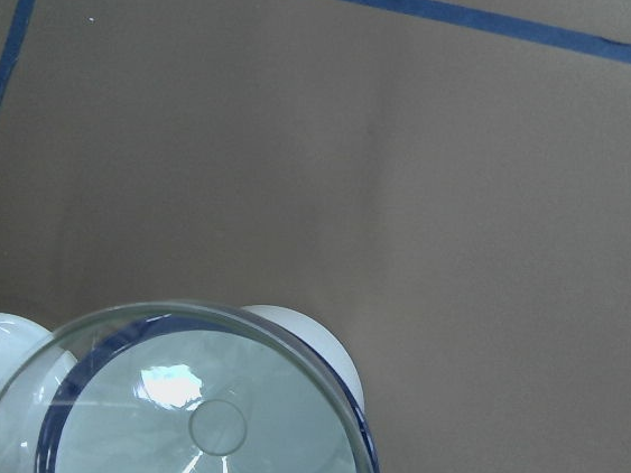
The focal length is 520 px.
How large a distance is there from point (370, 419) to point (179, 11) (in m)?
0.232

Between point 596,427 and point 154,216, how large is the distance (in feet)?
0.787

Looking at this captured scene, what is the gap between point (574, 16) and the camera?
0.253 meters

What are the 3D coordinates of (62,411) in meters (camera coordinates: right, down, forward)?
(-0.092, 0.064, 0.189)

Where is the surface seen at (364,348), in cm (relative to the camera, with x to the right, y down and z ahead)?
(2.4, 5.5, 25.6)

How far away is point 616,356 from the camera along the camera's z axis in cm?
24.3

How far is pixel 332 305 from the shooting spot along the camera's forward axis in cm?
25.9

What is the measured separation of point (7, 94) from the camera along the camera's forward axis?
284mm

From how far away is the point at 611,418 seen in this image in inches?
9.52

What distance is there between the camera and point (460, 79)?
0.845 feet

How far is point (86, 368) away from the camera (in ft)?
0.614

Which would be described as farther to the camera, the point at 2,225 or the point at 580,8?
the point at 2,225

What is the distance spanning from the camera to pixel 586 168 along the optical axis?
24.9 cm

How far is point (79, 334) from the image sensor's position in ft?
0.811

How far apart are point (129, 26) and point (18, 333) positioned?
0.564 ft

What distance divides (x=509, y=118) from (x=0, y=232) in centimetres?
27.2

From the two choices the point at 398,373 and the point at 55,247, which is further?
the point at 55,247

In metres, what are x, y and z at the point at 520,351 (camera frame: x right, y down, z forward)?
(0.098, 0.055, 0.248)

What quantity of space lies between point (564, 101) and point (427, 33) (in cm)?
7.4

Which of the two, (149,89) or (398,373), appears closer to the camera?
(398,373)

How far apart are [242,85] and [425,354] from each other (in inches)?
6.47
